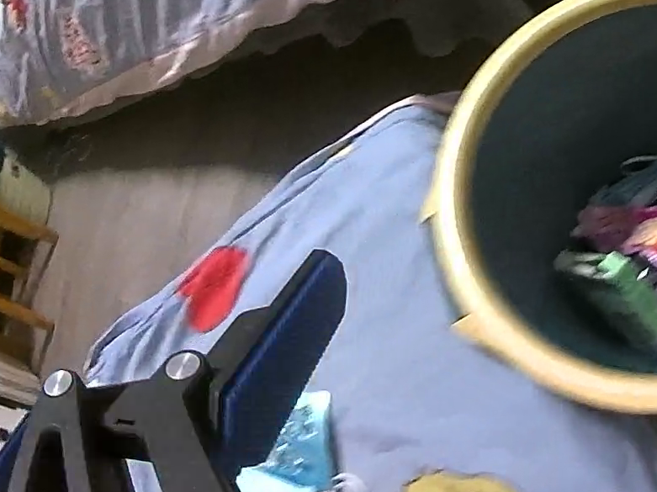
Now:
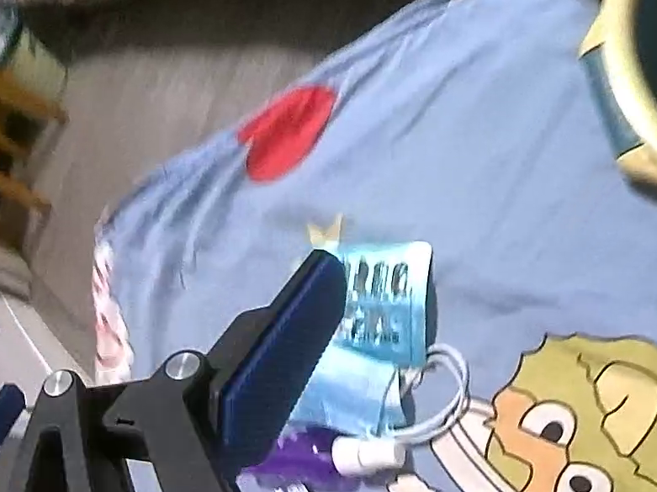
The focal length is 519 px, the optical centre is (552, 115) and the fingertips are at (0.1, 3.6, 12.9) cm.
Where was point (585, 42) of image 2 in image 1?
[423, 211]
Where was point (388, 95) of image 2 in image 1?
[285, 256]
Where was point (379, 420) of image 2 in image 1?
out of view
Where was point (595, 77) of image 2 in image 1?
[433, 245]
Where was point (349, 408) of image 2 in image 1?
out of view
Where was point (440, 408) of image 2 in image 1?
out of view
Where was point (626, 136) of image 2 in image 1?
[458, 304]
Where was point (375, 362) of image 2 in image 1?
[297, 487]
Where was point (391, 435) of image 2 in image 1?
out of view
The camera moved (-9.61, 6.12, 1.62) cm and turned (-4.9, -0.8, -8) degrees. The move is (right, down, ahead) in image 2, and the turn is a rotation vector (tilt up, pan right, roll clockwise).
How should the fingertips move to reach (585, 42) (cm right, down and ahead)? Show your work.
Same point in image 1: (423, 211)
Lens distortion: small
Without the rotation = (423, 211) rotated by (4.9, 0.8, 8) degrees = (423, 148)
Disparity in x = 423 − 585 = -162 px
Pixels from centre = 423 − 552 = -129 px
Depth = (focal length × move right − pixels from centre × move ahead) ÷ disparity = (519 × (-9.61) − (-129) × 1.62) ÷ (-162) = (-4987.59 − (-208.98)) ÷ (-162) = -4778.61 ÷ (-162) = 29.5 cm
Right of the camera = (x − centre x) × depth ÷ focal length = (585 − 552) × 29.5 ÷ 519 = 1.9 cm
Down from the camera = (y − centre y) × depth ÷ focal length = (42 − 115) × 29.5 ÷ 519 = -4.1 cm
Offset = (right, down, depth) − fingertips = (1.9, -4.1, 29.5) − (0.1, 3.6, 12.9) = (1.8, -7.7, 16.6) cm
Between the fingers? no
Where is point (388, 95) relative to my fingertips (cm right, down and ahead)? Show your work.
Same point in image 1: (285, 256)
Lens distortion: too large to triangulate
Estimated depth ≈ 33.6 cm
Right of the camera ≈ -11.0 cm
Down from the camera ≈ -1.4 cm
Offset = (right, down, depth) − fingertips = (-11.0, -1.4, 33.6) − (0.1, 3.6, 12.9) = (-11.1, -5.0, 20.7) cm
Between the fingers? no
